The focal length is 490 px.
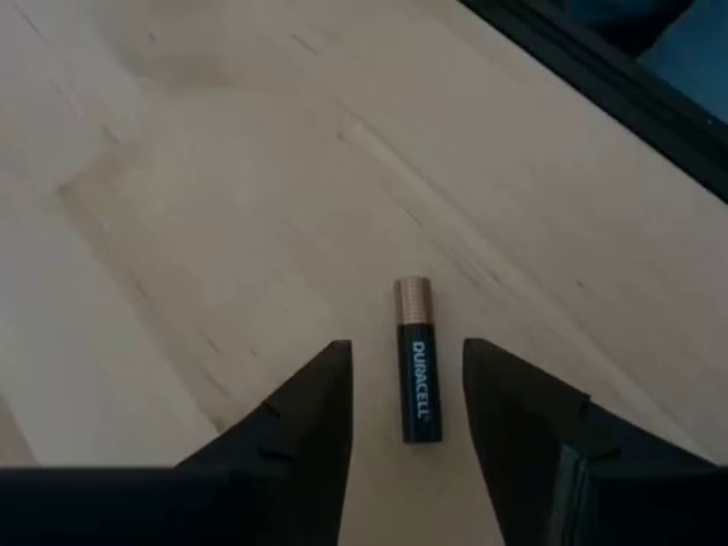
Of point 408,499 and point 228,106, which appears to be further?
point 228,106

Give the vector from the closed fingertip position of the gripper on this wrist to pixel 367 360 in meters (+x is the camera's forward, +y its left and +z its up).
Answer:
(0.026, 0.007, -0.004)

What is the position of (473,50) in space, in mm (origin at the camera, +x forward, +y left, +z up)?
(165, -37, 74)

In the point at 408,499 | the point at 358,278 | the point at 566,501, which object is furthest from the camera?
the point at 358,278

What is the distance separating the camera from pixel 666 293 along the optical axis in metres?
0.13

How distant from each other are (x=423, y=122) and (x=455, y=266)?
50mm

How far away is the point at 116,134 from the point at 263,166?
0.184ft

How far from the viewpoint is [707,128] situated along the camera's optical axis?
146 mm

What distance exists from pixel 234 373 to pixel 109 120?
0.339 ft

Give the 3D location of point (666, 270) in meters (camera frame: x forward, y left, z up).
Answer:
(0.135, -0.083, 0.001)

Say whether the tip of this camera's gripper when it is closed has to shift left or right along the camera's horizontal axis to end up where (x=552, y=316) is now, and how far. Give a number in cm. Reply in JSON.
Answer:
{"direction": "right", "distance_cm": 4.3}

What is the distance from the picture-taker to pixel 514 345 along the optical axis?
5.22 inches

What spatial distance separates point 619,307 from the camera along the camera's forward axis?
0.436 ft

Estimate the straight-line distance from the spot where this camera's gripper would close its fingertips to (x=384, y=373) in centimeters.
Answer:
2.5

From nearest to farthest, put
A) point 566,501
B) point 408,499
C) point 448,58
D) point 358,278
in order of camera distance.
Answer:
1. point 566,501
2. point 408,499
3. point 358,278
4. point 448,58

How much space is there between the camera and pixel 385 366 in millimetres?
134

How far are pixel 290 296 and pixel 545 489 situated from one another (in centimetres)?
9.2

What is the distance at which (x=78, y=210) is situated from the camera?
16.1cm

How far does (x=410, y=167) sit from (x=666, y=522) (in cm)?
12.2

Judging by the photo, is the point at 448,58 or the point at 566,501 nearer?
the point at 566,501

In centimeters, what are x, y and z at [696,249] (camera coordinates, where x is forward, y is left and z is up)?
(13.6, -9.2, 0.6)

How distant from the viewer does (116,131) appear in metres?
0.17

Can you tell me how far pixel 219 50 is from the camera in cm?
17.6

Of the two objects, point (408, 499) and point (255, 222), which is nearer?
point (408, 499)

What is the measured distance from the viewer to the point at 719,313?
130mm

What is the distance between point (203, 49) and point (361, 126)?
0.07 m

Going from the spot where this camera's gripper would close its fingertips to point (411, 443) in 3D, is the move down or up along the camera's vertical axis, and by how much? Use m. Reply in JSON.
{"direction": "down", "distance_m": 0.024}
